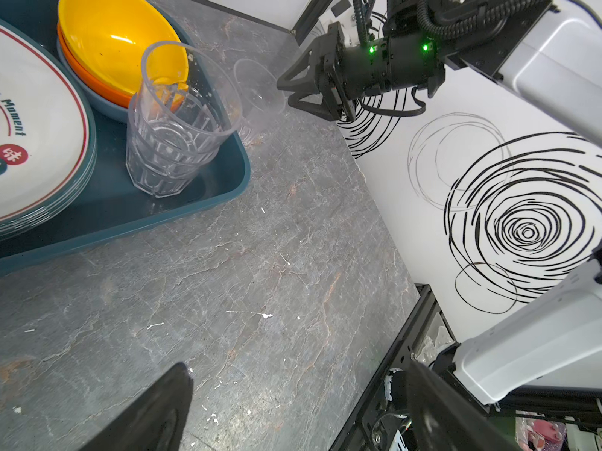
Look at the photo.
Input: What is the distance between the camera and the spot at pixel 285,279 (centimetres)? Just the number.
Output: 38.5
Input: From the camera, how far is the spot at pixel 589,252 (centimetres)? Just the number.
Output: 46.7
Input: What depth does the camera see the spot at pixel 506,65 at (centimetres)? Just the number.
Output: 23.2
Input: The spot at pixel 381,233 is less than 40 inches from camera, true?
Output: yes
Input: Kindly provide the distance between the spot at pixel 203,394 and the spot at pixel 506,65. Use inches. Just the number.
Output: 16.7
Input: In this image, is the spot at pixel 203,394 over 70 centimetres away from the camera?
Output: no
